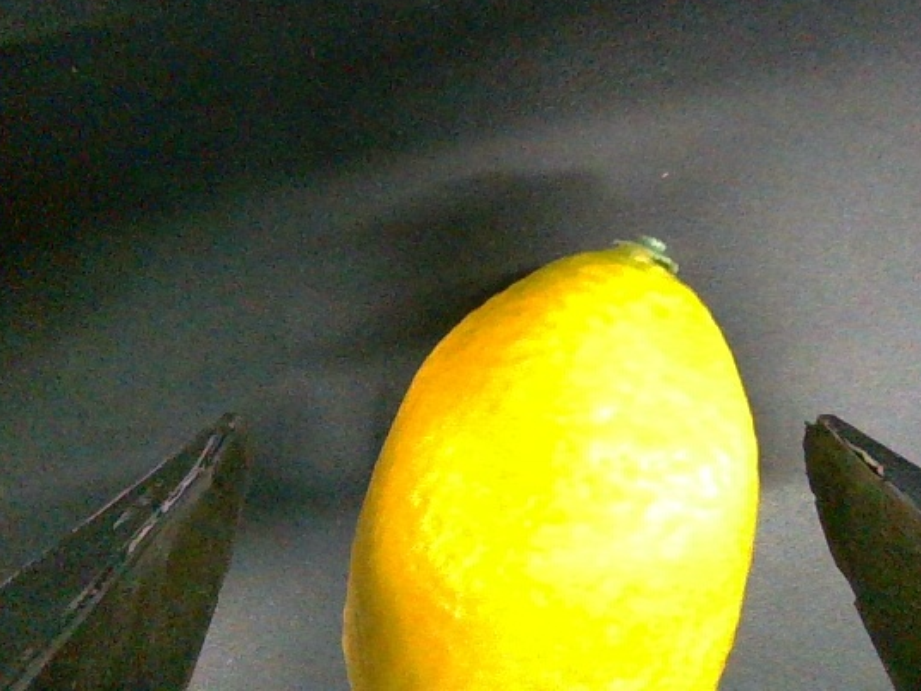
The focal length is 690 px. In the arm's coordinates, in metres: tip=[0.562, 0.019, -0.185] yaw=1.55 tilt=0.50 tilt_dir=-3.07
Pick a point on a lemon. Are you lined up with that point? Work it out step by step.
Lemon: pixel (562, 468)
Where the gripper would land: (519, 440)
Offset right in the picture ≈ 0.004 m
Offset up in the picture ≈ 0.003 m
Picture right, in the arm's axes = (cos(yaw), sin(yaw)) = (cos(1.55), sin(1.55)) = (0.021, 1.000)
Picture up, in the arm's axes = (-sin(yaw), cos(yaw)) = (-1.000, 0.021)
Move = offset right * picture right + offset up * picture up = 0.004 * (0.021, 1.000) + 0.003 * (-1.000, 0.021) = (-0.003, 0.004) m
New position = tip + move = (0.562, 0.019) + (-0.003, 0.004) = (0.559, 0.023) m
Distance to move = sqrt((-0.003)^2 + 0.004^2) = 0.005 m
Lined up (within 0.02 m)? 0.005 < 0.02, so yes
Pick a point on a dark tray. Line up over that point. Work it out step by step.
Dark tray: pixel (433, 71)
Where the gripper would land: (519, 440)
Offset right in the picture ≈ -0.015 m
Offset up in the picture ≈ 0.061 m
Picture right, in the arm's axes = (cos(yaw), sin(yaw)) = (cos(1.55), sin(1.55)) = (0.021, 1.000)
Picture up, in the arm's axes = (-sin(yaw), cos(yaw)) = (-1.000, 0.021)
Move = offset right * picture right + offset up * picture up = -0.015 * (0.021, 1.000) + 0.061 * (-1.000, 0.021) = (-0.061, -0.014) m
New position = tip + move = (0.562, 0.019) + (-0.061, -0.014) = (0.501, 0.005) m
Distance to move = sqrt((-0.061)^2 + (-0.014)^2) = 0.063 m
Lined up to begin with (within 0.02 m)? 0.063 >= 0.02, so no
